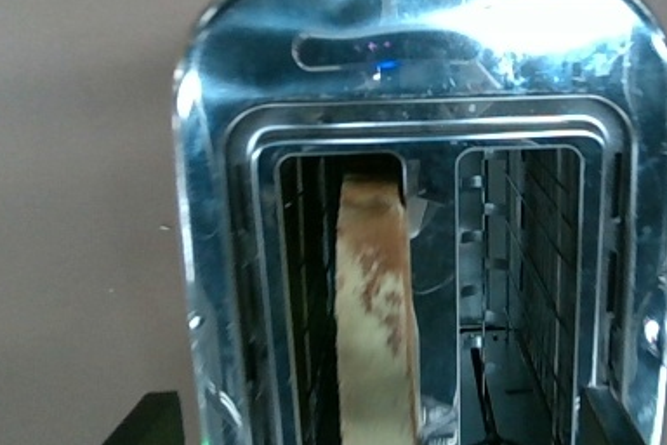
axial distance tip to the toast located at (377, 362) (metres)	0.01
